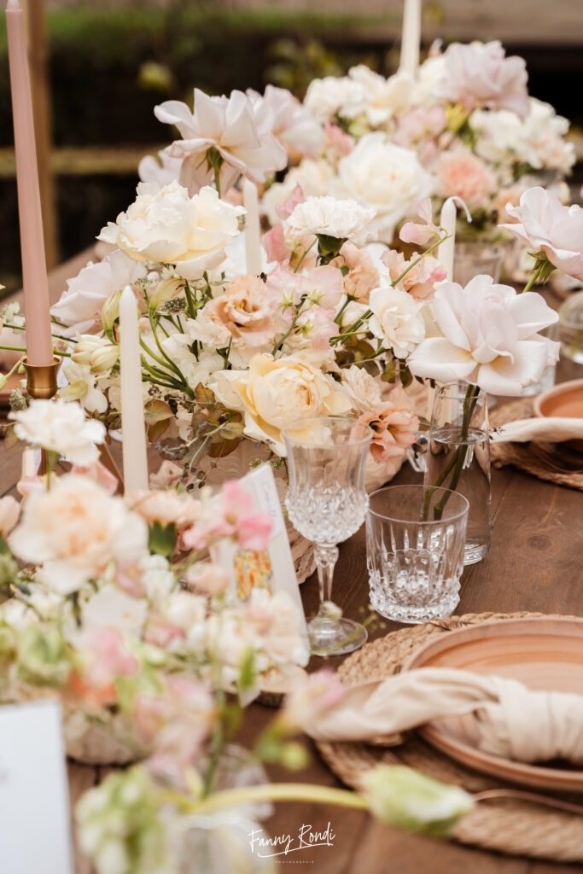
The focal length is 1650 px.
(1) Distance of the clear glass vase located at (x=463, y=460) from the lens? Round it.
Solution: 1.4 metres.
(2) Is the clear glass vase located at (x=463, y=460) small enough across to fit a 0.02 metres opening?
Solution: No.
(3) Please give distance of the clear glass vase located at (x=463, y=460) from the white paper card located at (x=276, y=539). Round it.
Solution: 0.2 metres.
